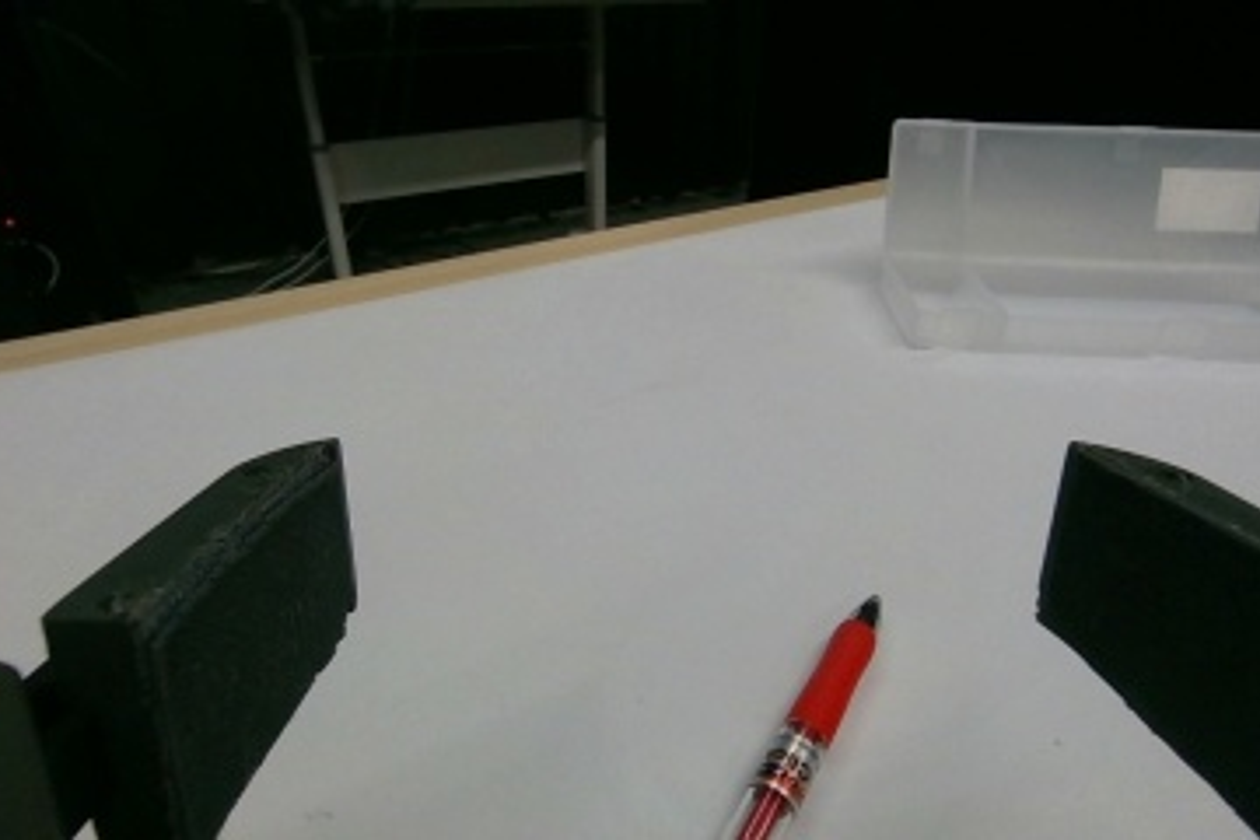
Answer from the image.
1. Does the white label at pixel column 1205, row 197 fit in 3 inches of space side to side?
Yes
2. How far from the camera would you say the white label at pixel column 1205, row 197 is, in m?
From the viewpoint of this photo, the white label at pixel column 1205, row 197 is 0.405 metres away.
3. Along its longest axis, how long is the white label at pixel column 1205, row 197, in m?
The physical length of the white label at pixel column 1205, row 197 comes to roughly 0.050 metres.
